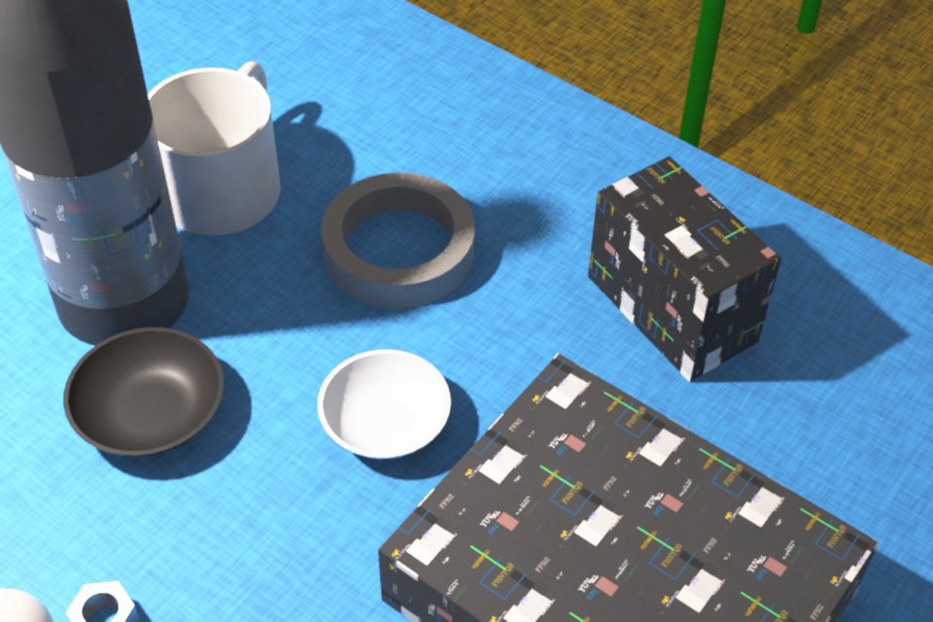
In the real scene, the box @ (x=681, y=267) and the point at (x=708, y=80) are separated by 986 millimetres, point to point.
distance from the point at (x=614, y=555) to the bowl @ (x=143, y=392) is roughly 322 millimetres
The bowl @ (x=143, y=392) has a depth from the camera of 888 millimetres.
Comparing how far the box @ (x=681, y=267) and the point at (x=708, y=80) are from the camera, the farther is the point at (x=708, y=80).
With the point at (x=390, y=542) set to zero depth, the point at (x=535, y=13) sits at 1385 millimetres.
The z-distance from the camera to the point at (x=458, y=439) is 873 millimetres.
